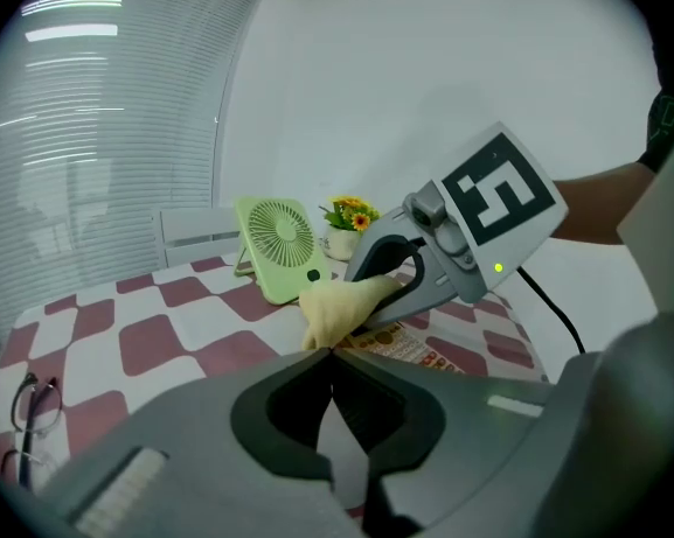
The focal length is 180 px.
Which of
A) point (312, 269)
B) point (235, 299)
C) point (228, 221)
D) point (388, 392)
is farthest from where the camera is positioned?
point (228, 221)

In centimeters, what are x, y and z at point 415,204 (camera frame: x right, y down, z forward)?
(6.0, -4.8, 12.3)

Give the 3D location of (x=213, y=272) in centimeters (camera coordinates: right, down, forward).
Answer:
(-21.9, 0.7, 27.2)

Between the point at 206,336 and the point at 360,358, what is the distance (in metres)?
0.157

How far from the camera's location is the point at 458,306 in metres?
0.288

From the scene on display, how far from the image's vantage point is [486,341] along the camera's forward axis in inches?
7.84

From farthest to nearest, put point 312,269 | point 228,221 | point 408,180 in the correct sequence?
point 228,221 → point 408,180 → point 312,269

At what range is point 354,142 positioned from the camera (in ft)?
1.623

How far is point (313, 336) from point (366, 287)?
0.218 feet

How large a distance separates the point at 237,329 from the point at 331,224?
312 millimetres

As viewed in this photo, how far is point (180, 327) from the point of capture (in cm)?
14.8

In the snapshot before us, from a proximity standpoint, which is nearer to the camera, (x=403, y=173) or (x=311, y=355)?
(x=311, y=355)

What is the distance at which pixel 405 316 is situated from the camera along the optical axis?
0.488 ft

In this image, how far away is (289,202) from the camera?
0.282 meters

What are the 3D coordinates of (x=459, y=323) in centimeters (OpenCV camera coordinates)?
(18.8, 8.5, 23.5)

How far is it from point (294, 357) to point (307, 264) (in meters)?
0.188

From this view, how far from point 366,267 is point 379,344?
81mm

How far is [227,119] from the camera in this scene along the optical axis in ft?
1.520

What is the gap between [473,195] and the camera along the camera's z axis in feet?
0.301

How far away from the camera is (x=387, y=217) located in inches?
6.50

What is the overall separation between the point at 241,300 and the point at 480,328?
358mm

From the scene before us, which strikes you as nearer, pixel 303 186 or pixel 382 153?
pixel 382 153

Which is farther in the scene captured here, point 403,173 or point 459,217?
point 403,173
